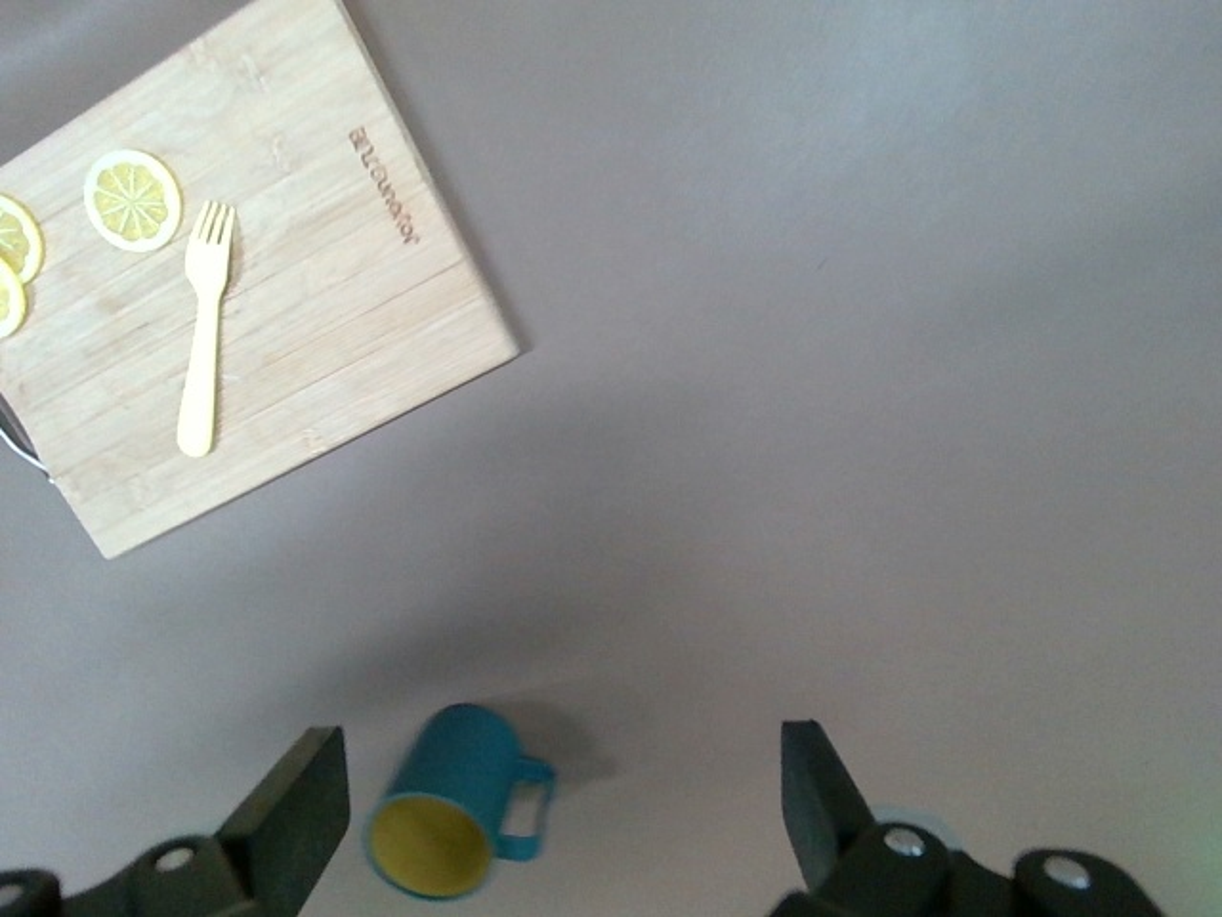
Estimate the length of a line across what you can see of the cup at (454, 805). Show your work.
Actual size ~ 10.2 cm
Edge pixels: (399, 772), (536, 854)
Size in pixels = sqrt((536 - 399)**2 + (854 - 772)**2) = 160 px
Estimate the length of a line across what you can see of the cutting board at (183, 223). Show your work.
Actual size ~ 23.4 cm
Edge pixels: (117, 93), (305, 460)
Size in pixels = sqrt((305 - 117)**2 + (460 - 93)**2) = 412 px
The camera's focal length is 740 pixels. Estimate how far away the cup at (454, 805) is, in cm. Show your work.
Distance = focal length * actual size / size in pixels = 740 * 10.2 / 160 = 47.2 cm
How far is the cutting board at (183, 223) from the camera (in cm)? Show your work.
Distance = focal length * actual size / size in pixels = 740 * 23.4 / 412 = 42.0 cm
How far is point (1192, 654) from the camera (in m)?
0.468
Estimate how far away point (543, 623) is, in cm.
50.8
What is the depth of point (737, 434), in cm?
45.9
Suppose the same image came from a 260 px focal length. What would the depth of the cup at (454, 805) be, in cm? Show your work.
Distance = focal length * actual size / size in pixels = 260 * 10.2 / 160 = 16.6 cm
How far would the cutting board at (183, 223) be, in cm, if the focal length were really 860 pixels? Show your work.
Distance = focal length * actual size / size in pixels = 860 * 23.4 / 412 = 48.8 cm
